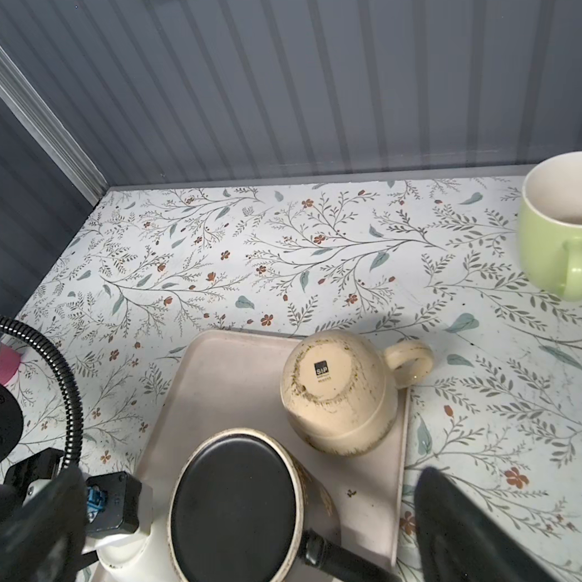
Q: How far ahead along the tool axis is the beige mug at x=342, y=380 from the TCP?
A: Approx. 16.8 cm.
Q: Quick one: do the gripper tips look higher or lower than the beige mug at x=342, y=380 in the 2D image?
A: In the 2D image, the gripper tips appear lower than the beige mug at x=342, y=380.
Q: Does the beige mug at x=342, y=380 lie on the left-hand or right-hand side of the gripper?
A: Confirmed: right.
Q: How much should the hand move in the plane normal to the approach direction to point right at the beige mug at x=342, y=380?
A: You'd move 6.8 cm right and 11.3 cm down.
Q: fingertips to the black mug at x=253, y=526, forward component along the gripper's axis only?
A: Estimated 8.5 cm.
